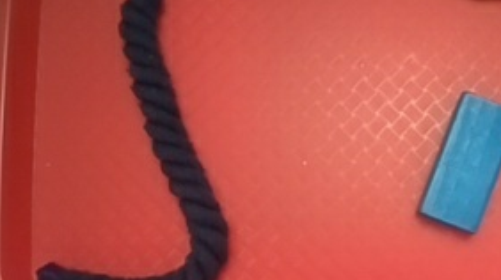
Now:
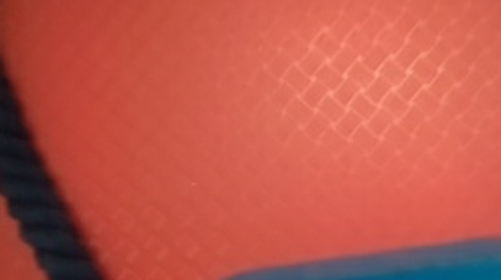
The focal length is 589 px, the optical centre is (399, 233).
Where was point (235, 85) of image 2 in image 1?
[341, 92]
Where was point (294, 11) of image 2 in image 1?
[389, 41]
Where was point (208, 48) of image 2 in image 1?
[323, 63]
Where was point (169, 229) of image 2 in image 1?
[282, 195]
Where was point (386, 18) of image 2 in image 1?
[457, 50]
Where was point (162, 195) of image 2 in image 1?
[279, 170]
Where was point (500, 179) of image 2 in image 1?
out of view
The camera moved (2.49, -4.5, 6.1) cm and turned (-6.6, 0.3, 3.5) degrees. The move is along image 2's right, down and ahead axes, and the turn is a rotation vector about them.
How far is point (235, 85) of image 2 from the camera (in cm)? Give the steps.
Match in image 1: (341, 92)
Lens distortion: small
Without the rotation = (341, 92) rotated by (6.6, -0.3, -3.5) degrees = (325, 22)
Parallax in x = 325 − 235 = 90 px
Pixels from centre = 325 − 399 = -74 px
Depth = (focal length × move right − pixels from centre × move ahead) ÷ parallax = (589 × 2.49 − (-74) × 6.1) ÷ 90 = (1466.61 − (-451.4)) ÷ 90 = 1918.01 ÷ 90 = 21.3 cm
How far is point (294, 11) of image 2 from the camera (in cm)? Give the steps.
Match in image 1: (389, 41)
Lens distortion: small
Without the rotation = (389, 41) rotated by (6.6, -0.3, -3.5) degrees = (371, -36)
Parallax in x = 371 − 294 = 77 px
Pixels from centre = 371 − 399 = -28 px
Depth = (focal length × move right − pixels from centre × move ahead) ÷ parallax = (589 × 2.49 − (-28) × 6.1) ÷ 77 = (1466.61 − (-170.8)) ÷ 77 = 1637.41 ÷ 77 = 21.3 cm
